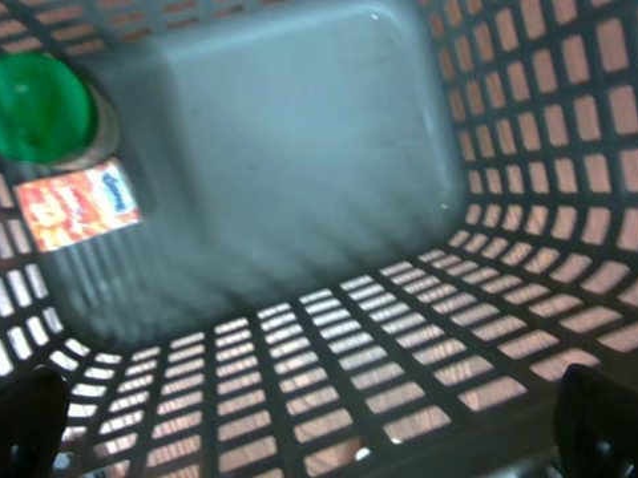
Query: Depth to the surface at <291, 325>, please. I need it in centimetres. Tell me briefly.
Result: Roughly 31.9 cm.
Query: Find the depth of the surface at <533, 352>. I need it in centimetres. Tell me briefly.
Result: 21.6 cm.
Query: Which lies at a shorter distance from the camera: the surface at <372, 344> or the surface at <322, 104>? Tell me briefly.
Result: The nearer one is the surface at <372, 344>.
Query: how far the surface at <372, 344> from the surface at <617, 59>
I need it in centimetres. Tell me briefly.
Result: They're about 21.0 cm apart.
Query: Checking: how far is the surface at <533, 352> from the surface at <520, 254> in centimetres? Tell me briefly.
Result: Close to 11.5 cm.
